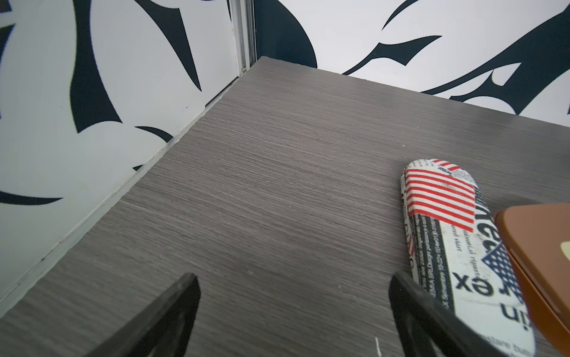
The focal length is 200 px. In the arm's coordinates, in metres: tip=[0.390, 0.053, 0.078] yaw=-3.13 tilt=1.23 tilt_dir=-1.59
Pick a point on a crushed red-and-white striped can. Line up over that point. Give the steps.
Crushed red-and-white striped can: pixel (446, 240)
Where the gripper would land: (281, 314)
Offset right in the image ≈ 0.125 m
Offset up in the image ≈ 0.042 m
Image right, in the arm's axes = (cos(yaw), sin(yaw)) = (cos(-3.13), sin(-3.13)) = (-1.000, -0.012)
Image up, in the arm's axes = (-sin(yaw), cos(yaw)) = (0.012, -1.000)
Move = offset right · image right + offset up · image up = 0.125 · (-1.000, -0.012) + 0.042 · (0.012, -1.000) = (-0.124, -0.044) m
New position = tip + move = (0.390, 0.053) + (-0.124, -0.044) = (0.266, 0.009) m
Distance to move = √((-0.124)² + (-0.044)²) = 0.132 m
Lined up to begin with (within 0.02 m)? 0.132 ≥ 0.02, so no
